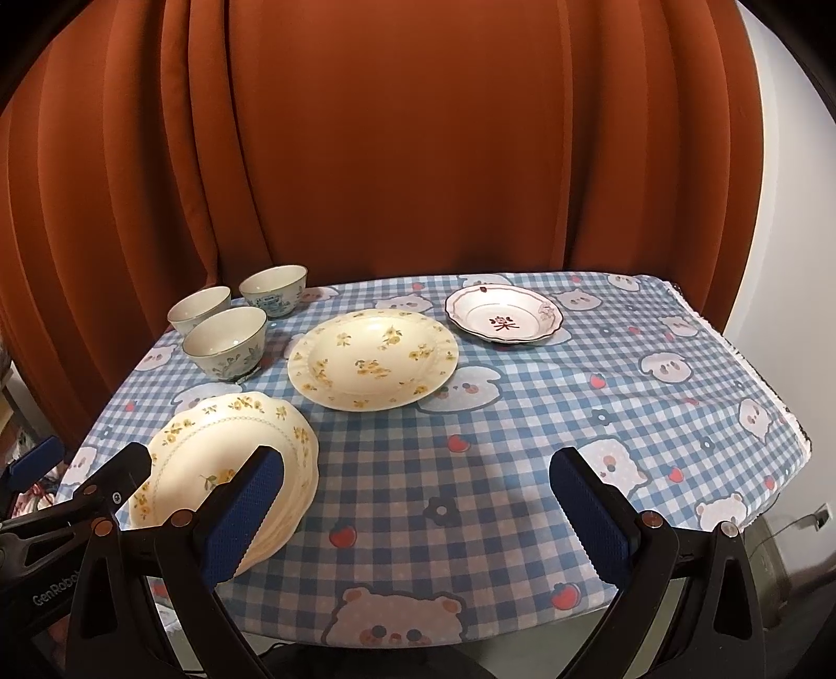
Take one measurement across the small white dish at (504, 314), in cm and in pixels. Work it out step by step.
Physical size ≈ 17.7 cm
Edges: (444, 306), (562, 321)
Apparent size = √((562 − 444)² + (321 − 306)²) = 119 px
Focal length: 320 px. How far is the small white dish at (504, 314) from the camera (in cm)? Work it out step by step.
Depth = focal length × physical size / apparent size = 320 × 17.7 / 119 = 47.6 cm
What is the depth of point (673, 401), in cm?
32.3
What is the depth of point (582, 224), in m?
0.587
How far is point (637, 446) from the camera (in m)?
0.282
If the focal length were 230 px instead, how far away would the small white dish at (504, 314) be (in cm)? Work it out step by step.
Depth = focal length × physical size / apparent size = 230 × 17.7 / 119 = 34.2 cm
